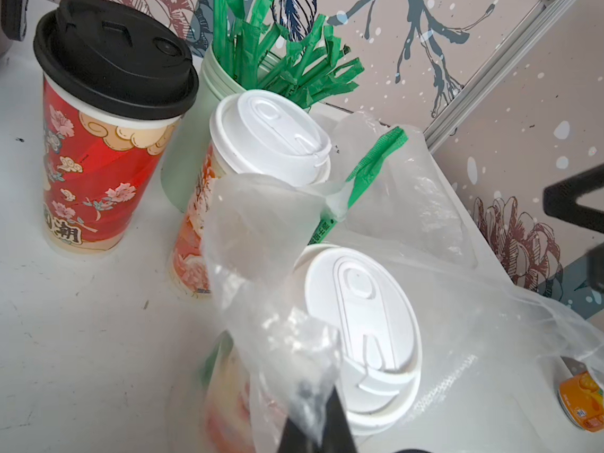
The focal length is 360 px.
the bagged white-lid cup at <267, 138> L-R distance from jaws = Left by 1.1 inches
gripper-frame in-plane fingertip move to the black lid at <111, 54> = Left by 4.2 inches / up by 2.5 inches
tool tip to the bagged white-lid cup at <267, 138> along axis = 6.0 inches
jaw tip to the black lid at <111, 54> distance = 7.4 inches
